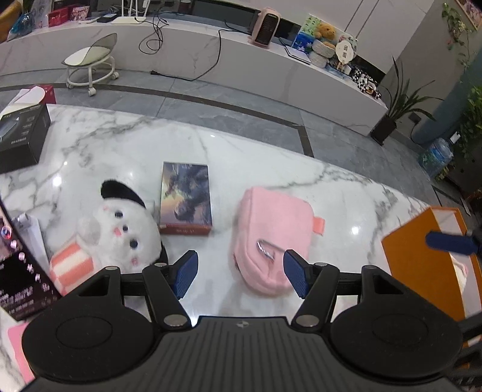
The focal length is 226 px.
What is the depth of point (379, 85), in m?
1.362
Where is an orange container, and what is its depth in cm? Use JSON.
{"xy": [421, 265], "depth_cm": 25.9}
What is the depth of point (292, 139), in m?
1.125
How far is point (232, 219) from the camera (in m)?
0.281
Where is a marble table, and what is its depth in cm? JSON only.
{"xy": [271, 156], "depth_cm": 36.8}
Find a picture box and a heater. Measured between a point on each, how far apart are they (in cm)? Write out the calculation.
Picture box: pixel (184, 197), depth ≈ 24.7 cm
Heater: pixel (265, 27), depth ≈ 91.9 cm
Difference in the image plane ≈ 92.7 cm
Depth difference = 91.9 − 24.7 = 67.2 cm
Straight-line distance = √(difference in the image plane² + depth difference²) = √(92.7² + 67.2²) = 114.5 cm
